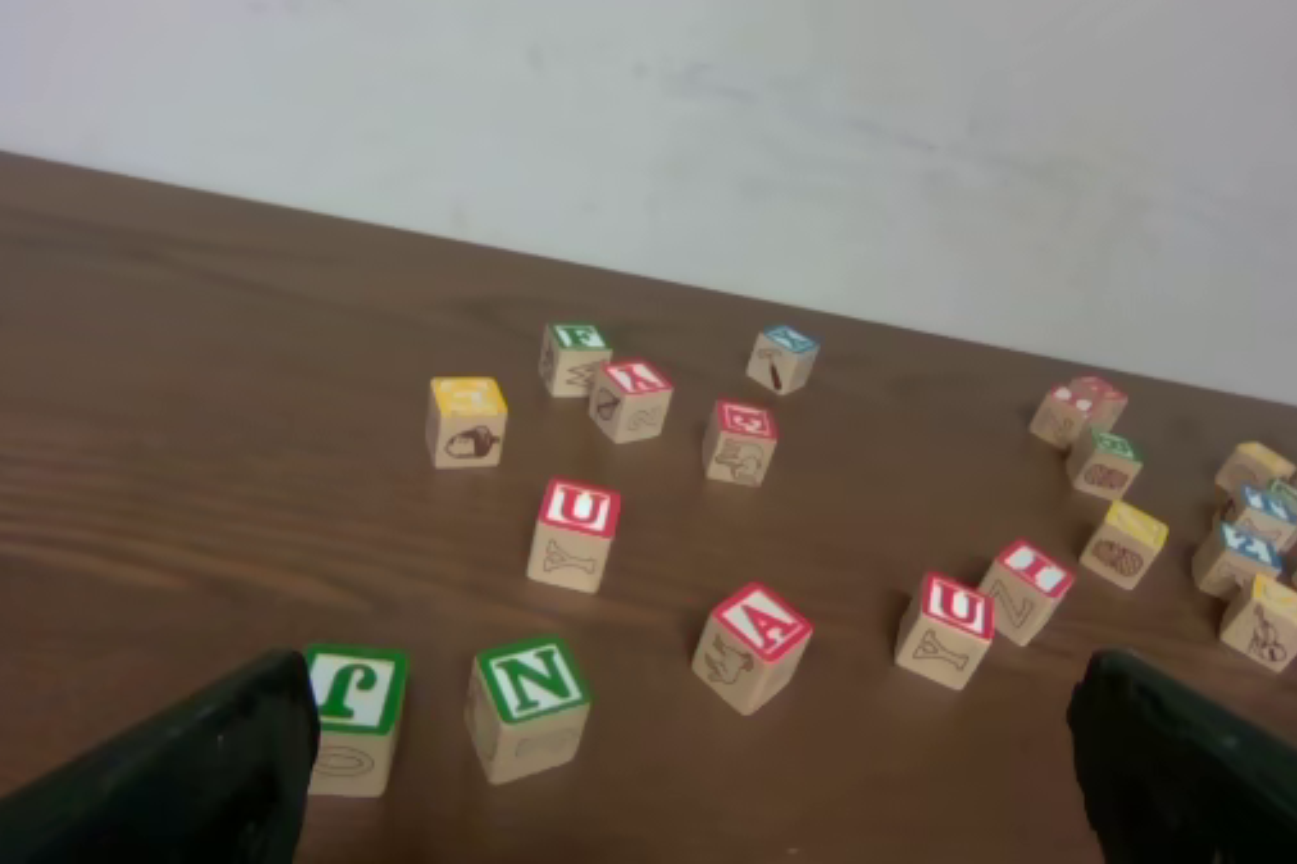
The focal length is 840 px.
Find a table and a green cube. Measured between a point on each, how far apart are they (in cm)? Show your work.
Table: pixel (70, 326), depth ~ 39.8 cm
Green cube: pixel (355, 716), depth ~ 23.2 cm
Gap in the image plane ~ 24.0 cm
Depth gap = 39.8 - 23.2 = 16.6 cm
Straight-line distance = sqrt(gap in the image plane**2 + depth gap**2) = sqrt(24.0**2 + 16.6**2) = 29.2 cm
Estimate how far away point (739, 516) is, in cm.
40.4
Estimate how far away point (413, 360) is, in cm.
44.6
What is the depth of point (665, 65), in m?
0.544
